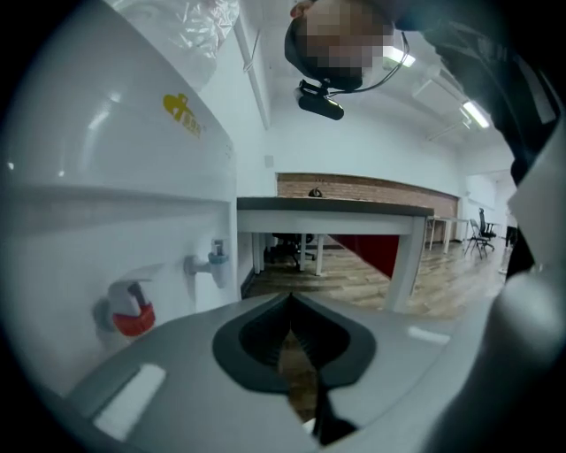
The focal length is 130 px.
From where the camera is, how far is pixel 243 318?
0.063 m

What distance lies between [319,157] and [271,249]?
62.70 inches

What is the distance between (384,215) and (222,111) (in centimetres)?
88.1

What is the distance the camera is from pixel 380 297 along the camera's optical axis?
1029mm

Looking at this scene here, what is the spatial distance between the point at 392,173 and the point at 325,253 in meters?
1.881

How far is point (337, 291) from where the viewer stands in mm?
1155

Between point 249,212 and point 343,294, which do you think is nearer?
point 249,212

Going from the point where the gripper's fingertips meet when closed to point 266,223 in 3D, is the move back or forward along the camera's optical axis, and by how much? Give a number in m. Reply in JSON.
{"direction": "forward", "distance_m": 0.192}

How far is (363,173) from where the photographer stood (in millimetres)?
1921

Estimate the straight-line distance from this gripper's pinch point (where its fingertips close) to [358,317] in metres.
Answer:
0.060

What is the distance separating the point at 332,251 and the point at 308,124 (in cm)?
217.7

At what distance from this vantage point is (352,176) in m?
1.998

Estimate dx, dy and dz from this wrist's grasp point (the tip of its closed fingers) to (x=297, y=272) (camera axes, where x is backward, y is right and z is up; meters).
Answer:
(-1.408, 0.149, -0.484)

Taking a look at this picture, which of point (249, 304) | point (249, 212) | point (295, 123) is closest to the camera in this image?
point (249, 304)

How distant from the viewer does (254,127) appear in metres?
1.183

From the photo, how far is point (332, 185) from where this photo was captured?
6.709 feet

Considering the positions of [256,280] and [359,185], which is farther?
[359,185]

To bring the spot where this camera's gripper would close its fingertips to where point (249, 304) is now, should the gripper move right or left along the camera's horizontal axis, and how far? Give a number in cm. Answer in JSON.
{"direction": "left", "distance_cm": 3.1}

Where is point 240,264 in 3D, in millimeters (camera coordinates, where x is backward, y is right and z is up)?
(-1077, -366, -326)

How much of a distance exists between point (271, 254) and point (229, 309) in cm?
186.2

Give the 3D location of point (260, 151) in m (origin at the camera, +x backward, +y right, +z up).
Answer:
(-1.506, -0.292, 0.923)

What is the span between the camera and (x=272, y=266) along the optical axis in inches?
64.11

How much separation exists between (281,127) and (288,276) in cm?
208.5

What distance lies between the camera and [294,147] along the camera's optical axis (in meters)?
1.830

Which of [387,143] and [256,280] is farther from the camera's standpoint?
[387,143]

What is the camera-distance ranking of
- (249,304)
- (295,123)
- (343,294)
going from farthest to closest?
(295,123), (343,294), (249,304)

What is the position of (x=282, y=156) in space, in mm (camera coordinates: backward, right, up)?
(-1854, -25, 1051)
